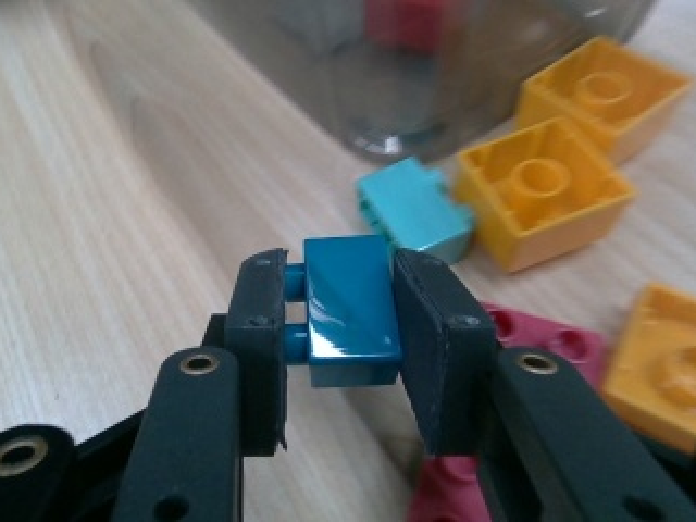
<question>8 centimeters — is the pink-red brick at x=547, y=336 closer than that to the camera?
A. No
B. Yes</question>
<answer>A</answer>
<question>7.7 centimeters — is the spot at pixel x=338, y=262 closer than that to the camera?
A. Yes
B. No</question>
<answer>B</answer>
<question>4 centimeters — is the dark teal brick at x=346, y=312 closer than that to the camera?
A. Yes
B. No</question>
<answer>B</answer>
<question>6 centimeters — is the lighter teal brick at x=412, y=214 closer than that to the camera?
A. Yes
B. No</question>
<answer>B</answer>
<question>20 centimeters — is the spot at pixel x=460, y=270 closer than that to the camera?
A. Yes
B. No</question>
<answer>A</answer>
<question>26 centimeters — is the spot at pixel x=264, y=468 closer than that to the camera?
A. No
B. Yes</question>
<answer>B</answer>
